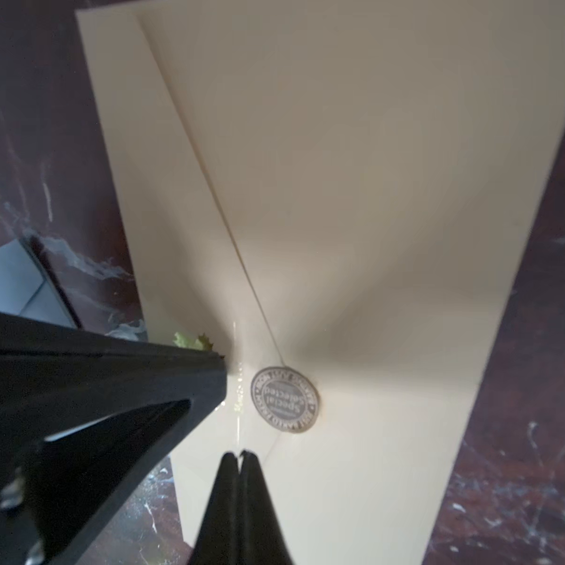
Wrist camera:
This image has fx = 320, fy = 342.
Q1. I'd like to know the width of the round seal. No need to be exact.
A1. Just about 1 inch.

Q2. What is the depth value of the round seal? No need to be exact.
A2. Close to 5 inches.

